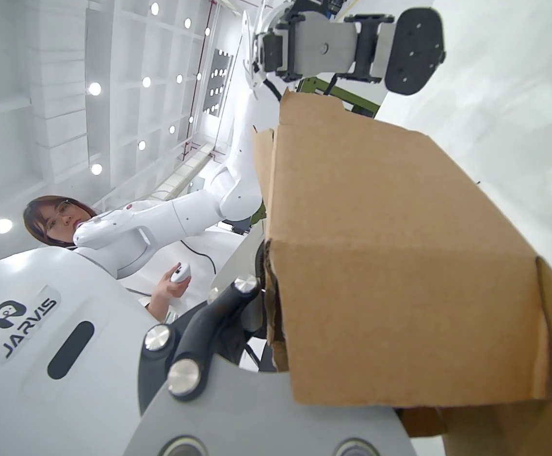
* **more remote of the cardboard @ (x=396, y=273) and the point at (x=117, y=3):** point at (x=117, y=3)
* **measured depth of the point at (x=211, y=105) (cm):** 628.9
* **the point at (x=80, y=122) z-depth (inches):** 151.5
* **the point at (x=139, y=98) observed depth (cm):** 470.0
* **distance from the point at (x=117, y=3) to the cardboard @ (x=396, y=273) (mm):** 5514
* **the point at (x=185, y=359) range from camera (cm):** 6.0
